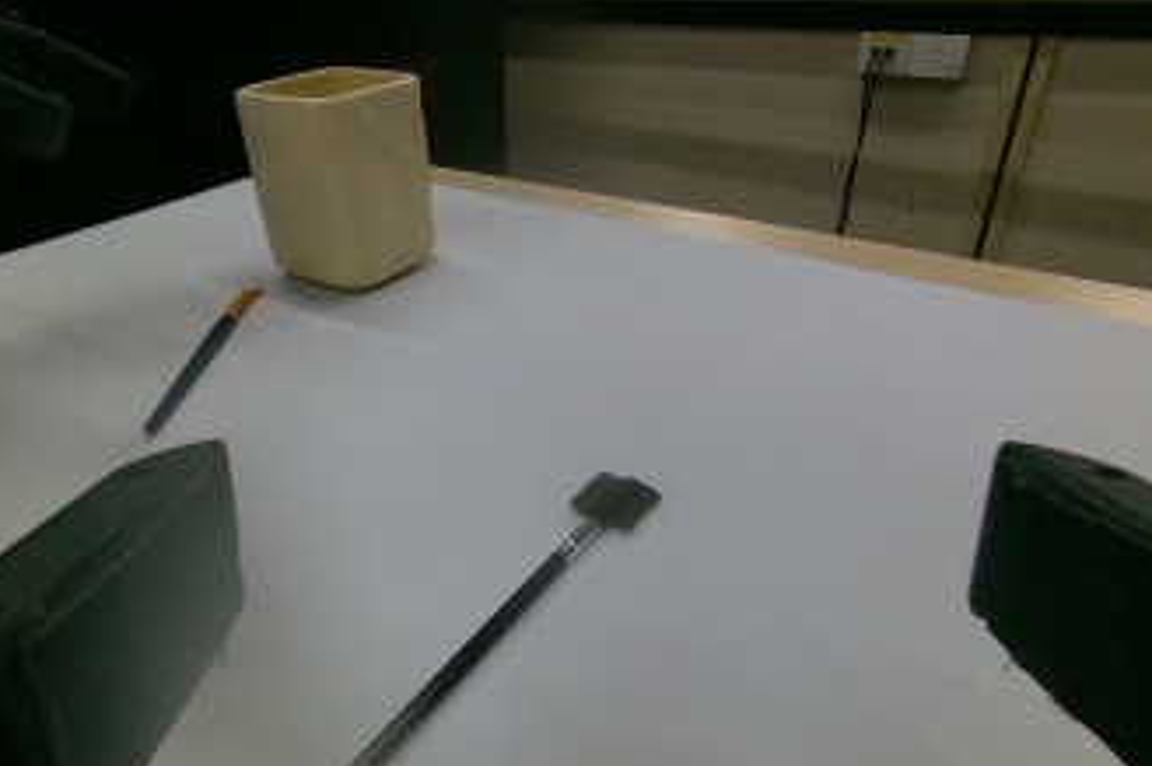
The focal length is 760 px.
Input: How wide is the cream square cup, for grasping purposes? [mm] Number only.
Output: 101
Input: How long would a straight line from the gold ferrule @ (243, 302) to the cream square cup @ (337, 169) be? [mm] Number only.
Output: 96
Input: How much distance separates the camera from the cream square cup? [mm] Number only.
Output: 406
